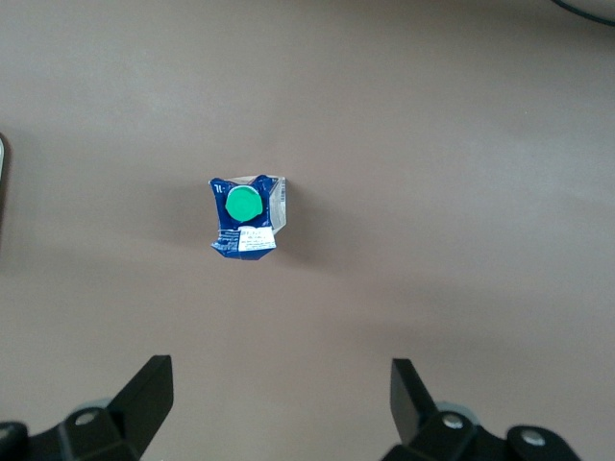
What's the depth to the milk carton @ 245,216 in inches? 14.0 inches
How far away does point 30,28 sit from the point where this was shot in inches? 20.0 inches
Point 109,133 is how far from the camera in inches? 20.8 inches
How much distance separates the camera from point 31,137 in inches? 20.8 inches
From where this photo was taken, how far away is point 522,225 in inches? 21.7 inches
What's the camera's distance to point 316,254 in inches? 21.9 inches
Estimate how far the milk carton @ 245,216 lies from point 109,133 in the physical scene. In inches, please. 12.3 inches
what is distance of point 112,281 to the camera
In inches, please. 22.0 inches
